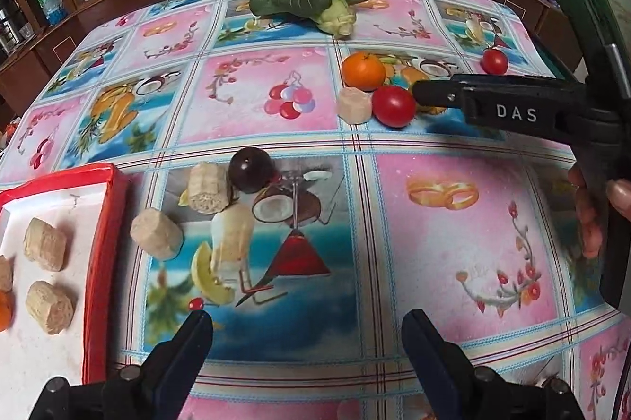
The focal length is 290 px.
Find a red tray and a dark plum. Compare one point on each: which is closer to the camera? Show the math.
Red tray: at (105, 236), depth ~ 13.7 cm
Dark plum: at (251, 170), depth ~ 15.8 cm
Comparison: 13.7 < 15.8
Answer: red tray
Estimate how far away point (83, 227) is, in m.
0.169
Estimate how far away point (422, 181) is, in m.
0.174
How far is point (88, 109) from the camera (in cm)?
23.2
